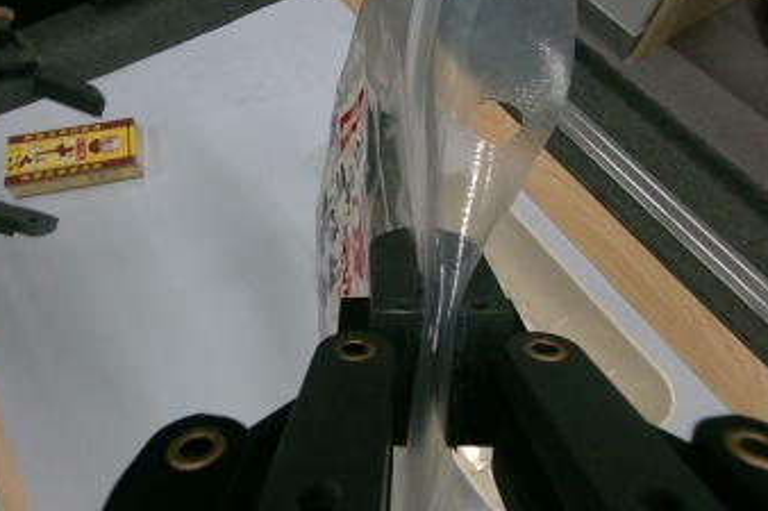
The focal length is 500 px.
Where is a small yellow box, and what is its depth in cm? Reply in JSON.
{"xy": [80, 155], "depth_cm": 47.5}
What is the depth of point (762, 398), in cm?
42.8
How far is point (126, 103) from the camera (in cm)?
53.5
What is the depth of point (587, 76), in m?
1.39
